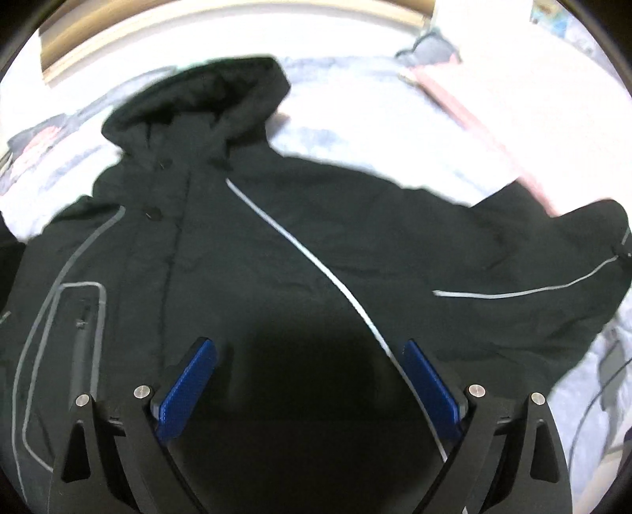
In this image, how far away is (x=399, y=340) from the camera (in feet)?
0.427

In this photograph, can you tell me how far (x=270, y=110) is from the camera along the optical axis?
227 mm

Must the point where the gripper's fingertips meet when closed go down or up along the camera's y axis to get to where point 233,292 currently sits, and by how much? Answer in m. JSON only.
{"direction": "up", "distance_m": 0.021}

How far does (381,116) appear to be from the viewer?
33.9cm

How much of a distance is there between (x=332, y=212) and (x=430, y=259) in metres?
0.083

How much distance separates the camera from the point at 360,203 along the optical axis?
19.5 cm

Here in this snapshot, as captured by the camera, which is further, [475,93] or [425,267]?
[475,93]

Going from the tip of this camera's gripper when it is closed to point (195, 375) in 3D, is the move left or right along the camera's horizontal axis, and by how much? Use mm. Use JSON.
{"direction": "left", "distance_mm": 46}

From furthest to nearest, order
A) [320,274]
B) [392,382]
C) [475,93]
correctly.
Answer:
[475,93] → [320,274] → [392,382]

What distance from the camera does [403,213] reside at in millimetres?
190

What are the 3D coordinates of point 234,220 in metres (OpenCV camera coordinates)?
(-0.059, -0.038, 0.178)

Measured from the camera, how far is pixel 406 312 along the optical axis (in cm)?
14.1

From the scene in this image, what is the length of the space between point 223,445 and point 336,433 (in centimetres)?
6.1

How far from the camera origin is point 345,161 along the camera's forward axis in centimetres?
25.0

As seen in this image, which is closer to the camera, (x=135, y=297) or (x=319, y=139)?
(x=135, y=297)

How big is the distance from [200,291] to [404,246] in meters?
0.146

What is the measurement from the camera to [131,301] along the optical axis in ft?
0.449

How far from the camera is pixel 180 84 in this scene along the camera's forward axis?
218 mm

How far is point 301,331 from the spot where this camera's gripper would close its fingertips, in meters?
0.007

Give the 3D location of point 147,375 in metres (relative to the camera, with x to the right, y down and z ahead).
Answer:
(-0.097, 0.062, 0.112)

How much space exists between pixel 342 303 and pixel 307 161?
0.485 ft

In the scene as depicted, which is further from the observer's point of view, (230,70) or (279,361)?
(230,70)

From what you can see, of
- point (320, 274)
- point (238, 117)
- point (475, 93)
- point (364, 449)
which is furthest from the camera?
point (475, 93)

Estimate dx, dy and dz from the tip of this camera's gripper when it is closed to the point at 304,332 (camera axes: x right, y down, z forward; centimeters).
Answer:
(-0.4, 0.0, 0.5)

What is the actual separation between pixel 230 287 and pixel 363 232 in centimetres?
10.2

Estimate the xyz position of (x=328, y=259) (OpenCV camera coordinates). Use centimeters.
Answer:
(1.1, -0.7, 16.2)

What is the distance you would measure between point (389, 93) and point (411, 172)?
1.040 feet
